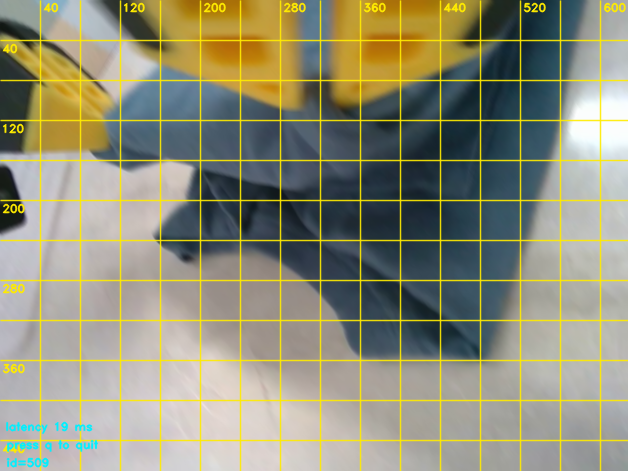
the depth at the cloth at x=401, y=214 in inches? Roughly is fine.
6
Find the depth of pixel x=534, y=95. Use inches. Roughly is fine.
6
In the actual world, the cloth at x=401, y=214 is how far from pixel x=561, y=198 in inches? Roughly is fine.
2
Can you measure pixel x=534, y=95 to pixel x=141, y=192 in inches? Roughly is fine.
12
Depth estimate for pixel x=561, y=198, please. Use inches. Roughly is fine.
5
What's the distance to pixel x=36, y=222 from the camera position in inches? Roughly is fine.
20
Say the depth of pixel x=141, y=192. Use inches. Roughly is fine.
14
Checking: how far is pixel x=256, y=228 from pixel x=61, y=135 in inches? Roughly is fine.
4
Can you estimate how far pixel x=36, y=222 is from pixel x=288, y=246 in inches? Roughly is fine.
19
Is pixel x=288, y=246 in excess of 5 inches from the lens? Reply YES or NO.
YES
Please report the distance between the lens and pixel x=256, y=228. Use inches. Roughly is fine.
8
